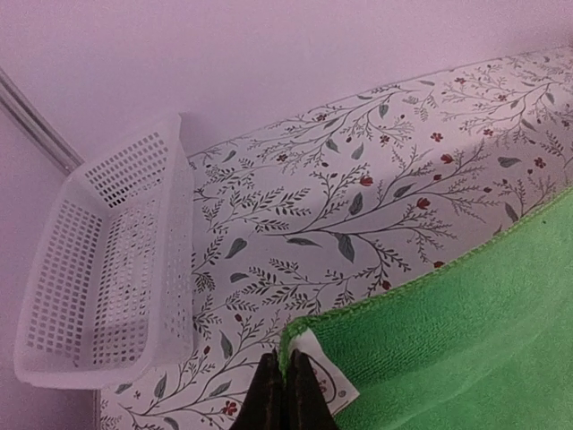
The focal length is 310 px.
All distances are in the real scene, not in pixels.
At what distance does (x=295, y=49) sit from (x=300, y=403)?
16.52 inches

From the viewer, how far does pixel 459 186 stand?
30.6cm

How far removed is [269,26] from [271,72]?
0.230ft

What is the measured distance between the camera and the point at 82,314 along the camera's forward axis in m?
0.36

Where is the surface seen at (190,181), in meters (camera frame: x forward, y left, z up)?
(0.419, 0.133, 0.042)

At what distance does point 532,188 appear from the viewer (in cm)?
27.0

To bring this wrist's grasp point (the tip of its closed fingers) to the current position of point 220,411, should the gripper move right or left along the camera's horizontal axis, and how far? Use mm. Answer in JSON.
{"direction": "left", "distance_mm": 63}

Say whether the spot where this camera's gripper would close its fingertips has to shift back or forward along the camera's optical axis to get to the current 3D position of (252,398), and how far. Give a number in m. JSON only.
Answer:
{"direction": "back", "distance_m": 0.028}

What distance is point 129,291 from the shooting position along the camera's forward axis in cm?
37.3

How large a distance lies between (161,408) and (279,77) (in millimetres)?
454

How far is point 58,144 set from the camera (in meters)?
0.41

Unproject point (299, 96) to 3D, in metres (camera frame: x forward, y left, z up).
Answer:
(0.445, -0.024, 0.175)

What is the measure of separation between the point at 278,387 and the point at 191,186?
0.38 meters

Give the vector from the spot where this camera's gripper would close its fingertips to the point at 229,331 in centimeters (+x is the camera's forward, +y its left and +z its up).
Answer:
(20.7, 5.7, -7.5)

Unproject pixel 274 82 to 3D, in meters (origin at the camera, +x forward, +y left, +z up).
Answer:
(0.422, 0.014, 0.187)

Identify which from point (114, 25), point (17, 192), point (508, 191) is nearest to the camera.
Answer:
point (508, 191)

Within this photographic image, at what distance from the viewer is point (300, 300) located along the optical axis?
0.30 metres

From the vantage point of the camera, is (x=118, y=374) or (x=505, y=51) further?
(x=505, y=51)

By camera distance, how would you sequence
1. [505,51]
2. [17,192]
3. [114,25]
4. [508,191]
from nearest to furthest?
1. [508,191]
2. [114,25]
3. [17,192]
4. [505,51]

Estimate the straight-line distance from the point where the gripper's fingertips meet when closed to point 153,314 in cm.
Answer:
15.8

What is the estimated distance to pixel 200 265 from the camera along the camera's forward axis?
363 millimetres

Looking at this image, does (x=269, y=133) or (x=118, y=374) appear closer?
(x=118, y=374)

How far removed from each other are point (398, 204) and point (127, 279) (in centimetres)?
36.9

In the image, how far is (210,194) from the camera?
1.408ft

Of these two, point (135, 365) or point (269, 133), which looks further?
point (269, 133)

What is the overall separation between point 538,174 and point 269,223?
1.107ft

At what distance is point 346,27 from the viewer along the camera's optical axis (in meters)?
0.36
